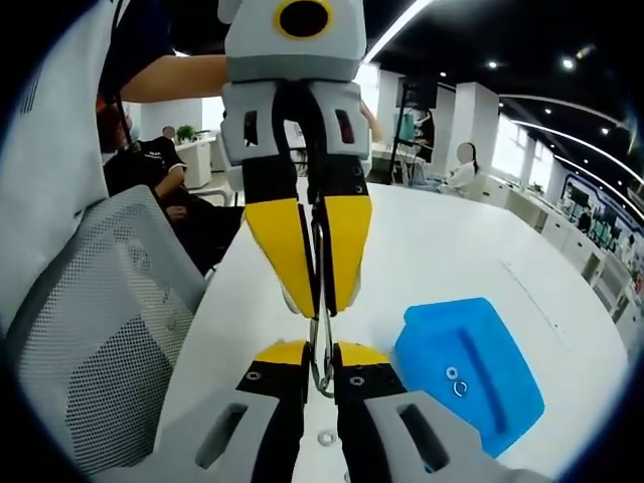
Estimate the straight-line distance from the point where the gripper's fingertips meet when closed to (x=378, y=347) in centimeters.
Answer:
10.5

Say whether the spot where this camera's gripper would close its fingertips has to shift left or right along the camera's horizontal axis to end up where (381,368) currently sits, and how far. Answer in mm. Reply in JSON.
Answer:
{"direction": "right", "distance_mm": 20}

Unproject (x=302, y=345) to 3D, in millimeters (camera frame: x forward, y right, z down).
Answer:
(95, -11, 49)

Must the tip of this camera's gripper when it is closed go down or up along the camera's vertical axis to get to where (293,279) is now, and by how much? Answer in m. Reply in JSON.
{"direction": "up", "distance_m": 0.049}

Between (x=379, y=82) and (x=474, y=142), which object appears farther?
(x=379, y=82)

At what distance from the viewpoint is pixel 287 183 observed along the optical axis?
83 mm

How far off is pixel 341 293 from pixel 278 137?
76 millimetres

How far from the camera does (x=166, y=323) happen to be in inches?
7.61

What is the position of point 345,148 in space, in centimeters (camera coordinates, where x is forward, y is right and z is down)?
(9.3, 1.0, -4.6)

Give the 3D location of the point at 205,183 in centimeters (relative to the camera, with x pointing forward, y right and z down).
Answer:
(291.9, -188.9, -99.5)

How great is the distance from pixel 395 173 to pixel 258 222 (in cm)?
246.0

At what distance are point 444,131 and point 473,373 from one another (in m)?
4.738

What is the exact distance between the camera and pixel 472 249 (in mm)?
402

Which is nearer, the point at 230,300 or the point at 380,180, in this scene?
the point at 230,300

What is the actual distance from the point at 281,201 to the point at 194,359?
0.192 metres

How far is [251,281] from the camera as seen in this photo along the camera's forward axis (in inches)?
10.76

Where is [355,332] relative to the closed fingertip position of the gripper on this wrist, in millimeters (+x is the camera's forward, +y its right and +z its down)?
(94, 31, 34)

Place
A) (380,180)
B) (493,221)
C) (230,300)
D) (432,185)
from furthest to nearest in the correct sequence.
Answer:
(380,180) → (432,185) → (493,221) → (230,300)

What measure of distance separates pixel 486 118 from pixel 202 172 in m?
5.106

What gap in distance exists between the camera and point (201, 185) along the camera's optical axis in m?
2.800

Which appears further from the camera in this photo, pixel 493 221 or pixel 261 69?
pixel 493 221

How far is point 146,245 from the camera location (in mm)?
184

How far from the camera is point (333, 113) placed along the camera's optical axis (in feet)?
0.318

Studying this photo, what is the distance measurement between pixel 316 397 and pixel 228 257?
24.2cm

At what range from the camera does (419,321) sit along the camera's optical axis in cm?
19.0

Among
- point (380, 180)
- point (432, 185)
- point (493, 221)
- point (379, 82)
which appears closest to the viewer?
point (493, 221)

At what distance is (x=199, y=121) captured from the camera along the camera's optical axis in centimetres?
340.1
